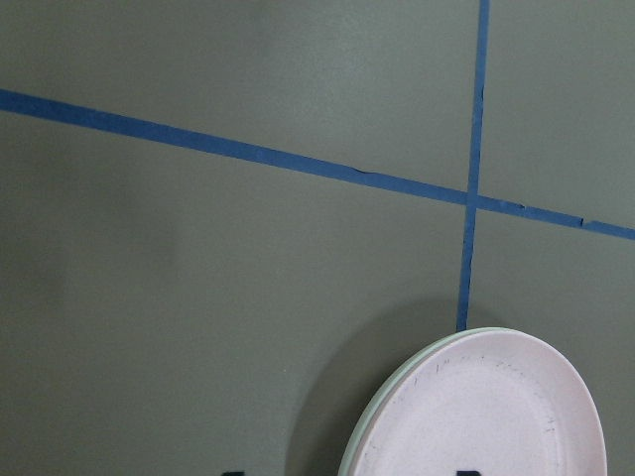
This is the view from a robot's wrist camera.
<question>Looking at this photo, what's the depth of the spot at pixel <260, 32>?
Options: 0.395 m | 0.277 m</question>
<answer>0.277 m</answer>
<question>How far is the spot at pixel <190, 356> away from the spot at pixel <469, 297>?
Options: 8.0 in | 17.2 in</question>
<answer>8.0 in</answer>
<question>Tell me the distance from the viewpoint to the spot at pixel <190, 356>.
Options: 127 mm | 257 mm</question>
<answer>257 mm</answer>
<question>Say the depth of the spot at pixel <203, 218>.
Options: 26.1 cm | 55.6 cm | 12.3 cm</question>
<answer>26.1 cm</answer>
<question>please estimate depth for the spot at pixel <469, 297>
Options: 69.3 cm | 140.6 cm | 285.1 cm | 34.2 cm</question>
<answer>34.2 cm</answer>
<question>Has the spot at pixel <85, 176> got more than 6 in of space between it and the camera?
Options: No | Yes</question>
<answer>Yes</answer>
